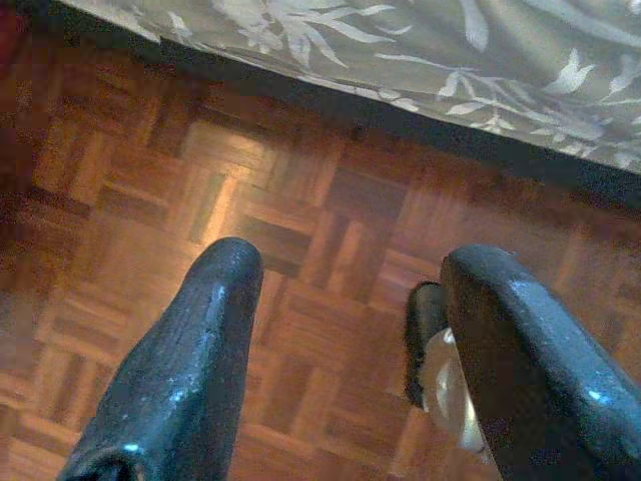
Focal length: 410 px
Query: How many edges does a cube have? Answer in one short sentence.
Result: A cube has twelve edges.
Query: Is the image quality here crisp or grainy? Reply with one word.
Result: Grainy
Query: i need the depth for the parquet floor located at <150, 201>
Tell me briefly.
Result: Maybe 69.9 cm.
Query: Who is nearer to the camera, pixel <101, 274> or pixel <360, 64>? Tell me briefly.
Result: It's pixel <360, 64>.
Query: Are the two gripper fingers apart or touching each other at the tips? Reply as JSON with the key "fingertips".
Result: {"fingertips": "apart"}
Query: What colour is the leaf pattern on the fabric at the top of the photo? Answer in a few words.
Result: Pale off-white
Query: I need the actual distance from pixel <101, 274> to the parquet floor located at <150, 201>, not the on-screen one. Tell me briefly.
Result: 15.6 cm
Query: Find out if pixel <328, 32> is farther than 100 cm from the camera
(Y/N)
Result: N
